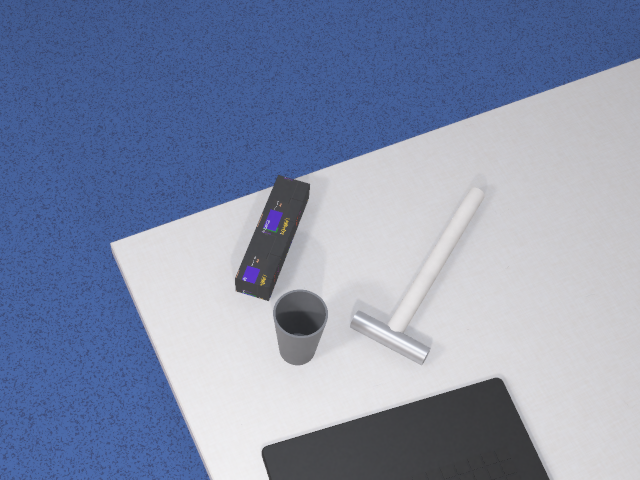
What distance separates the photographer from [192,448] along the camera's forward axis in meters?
2.205

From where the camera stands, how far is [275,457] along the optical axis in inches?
48.82

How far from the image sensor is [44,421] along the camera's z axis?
2.218 meters

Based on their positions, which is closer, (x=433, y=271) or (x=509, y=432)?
(x=509, y=432)

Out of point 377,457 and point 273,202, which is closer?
point 377,457

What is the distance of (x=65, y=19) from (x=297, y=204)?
1738mm

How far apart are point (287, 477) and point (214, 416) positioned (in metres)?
0.127

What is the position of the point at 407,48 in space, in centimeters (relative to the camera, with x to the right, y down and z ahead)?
(25.7, -56.3, 291.3)

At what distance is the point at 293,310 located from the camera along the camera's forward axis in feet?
4.273

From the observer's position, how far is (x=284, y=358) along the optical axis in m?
1.320

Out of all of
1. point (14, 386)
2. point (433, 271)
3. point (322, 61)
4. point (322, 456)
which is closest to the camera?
point (322, 456)

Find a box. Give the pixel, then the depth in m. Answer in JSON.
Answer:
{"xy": [272, 238], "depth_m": 1.386}

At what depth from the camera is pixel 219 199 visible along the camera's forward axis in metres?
2.577

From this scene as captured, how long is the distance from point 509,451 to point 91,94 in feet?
6.057

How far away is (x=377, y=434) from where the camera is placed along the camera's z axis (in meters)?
1.265

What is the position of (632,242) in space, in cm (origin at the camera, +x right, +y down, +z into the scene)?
(46.3, 0.4, 146.7)

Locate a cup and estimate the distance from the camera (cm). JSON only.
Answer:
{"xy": [299, 321], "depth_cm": 132.4}

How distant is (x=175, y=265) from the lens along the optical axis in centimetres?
139.7

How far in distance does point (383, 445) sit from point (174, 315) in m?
0.335
